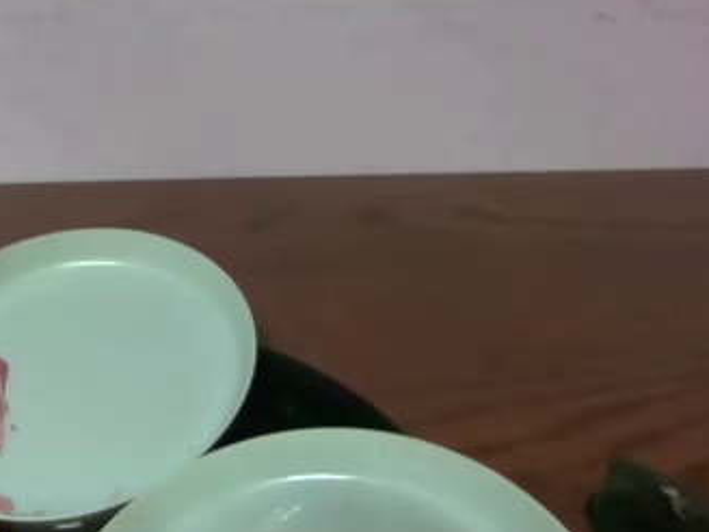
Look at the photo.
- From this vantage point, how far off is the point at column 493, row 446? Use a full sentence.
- The camera is separated from the point at column 493, row 446 by 34.4cm.
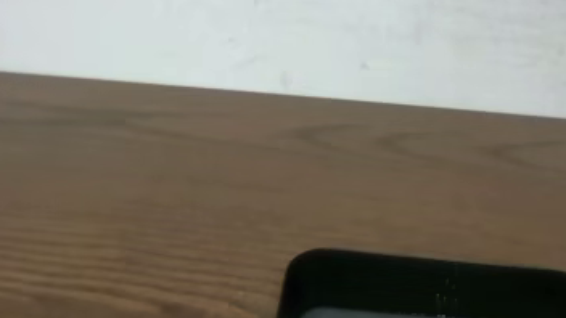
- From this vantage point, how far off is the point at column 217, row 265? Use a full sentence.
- The camera is separated from the point at column 217, row 265 by 35.5cm.
